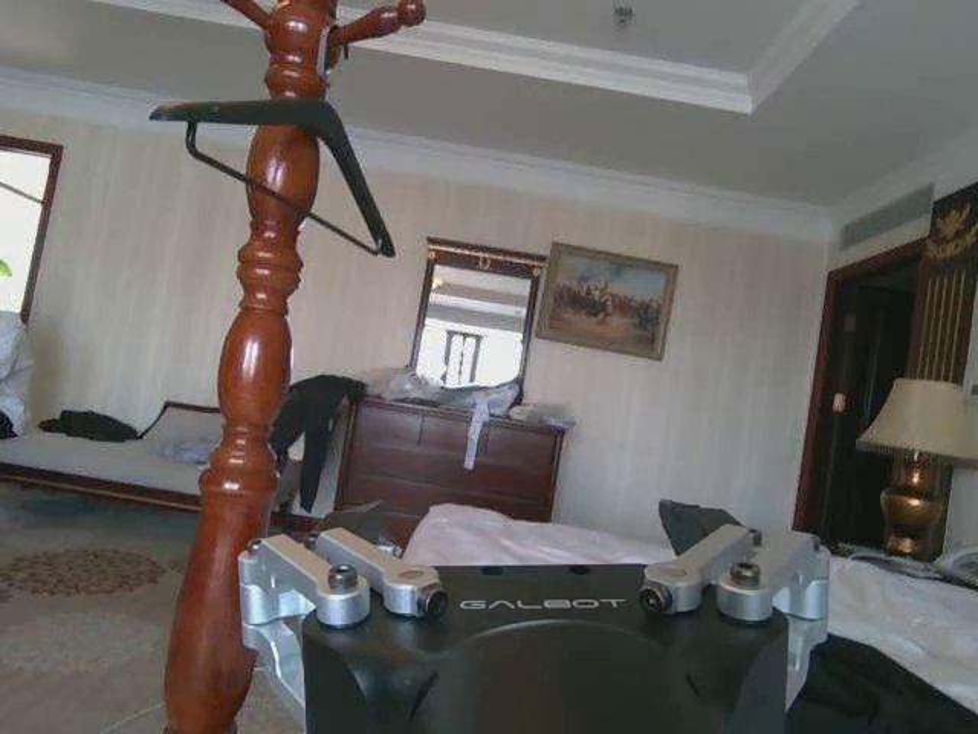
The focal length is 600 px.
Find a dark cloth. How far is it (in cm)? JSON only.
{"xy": [83, 424], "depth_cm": 345.4}
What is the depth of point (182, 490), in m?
2.93
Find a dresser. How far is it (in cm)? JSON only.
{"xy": [402, 450], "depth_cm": 324.9}
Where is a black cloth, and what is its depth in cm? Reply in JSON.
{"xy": [310, 405], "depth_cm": 291.5}
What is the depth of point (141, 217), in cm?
376.0
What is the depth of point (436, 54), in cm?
280.5
